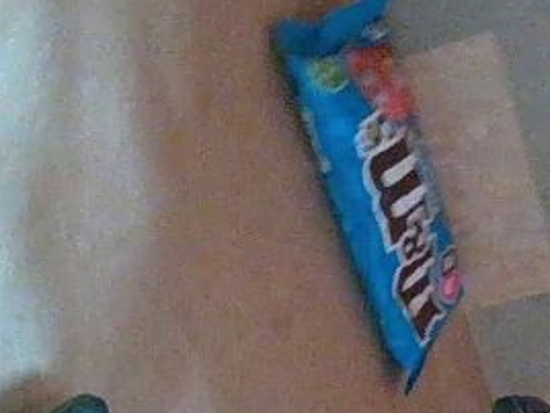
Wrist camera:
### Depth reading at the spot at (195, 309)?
roughly 7.3in

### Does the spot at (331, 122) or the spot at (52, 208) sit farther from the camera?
the spot at (331, 122)

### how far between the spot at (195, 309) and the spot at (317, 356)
roughly 2.1in

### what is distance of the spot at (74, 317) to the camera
roughly 6.2in

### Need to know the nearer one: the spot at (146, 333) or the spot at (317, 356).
the spot at (146, 333)

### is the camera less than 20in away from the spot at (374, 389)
yep

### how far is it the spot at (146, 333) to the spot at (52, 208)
roughly 1.3in

